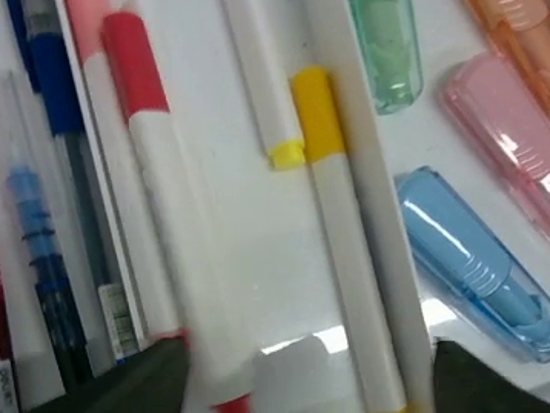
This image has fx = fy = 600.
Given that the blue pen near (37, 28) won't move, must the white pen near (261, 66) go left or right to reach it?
left
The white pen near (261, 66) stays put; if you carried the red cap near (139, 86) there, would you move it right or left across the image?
right
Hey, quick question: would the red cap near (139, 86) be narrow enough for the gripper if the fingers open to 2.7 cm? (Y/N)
Y
